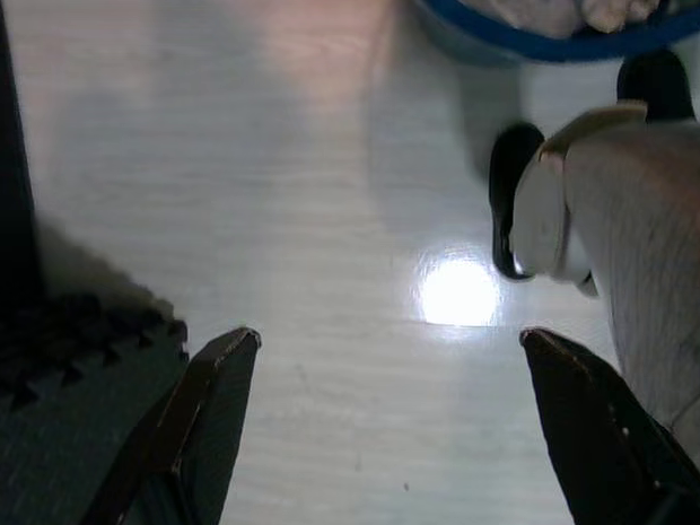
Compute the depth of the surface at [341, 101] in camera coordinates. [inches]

21.5

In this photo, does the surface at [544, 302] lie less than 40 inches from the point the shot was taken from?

yep

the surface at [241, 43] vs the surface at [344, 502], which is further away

surface at [344, 502]

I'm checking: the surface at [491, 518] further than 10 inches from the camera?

yep

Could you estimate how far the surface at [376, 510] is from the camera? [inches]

26.0

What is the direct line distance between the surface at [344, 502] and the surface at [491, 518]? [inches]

8.1

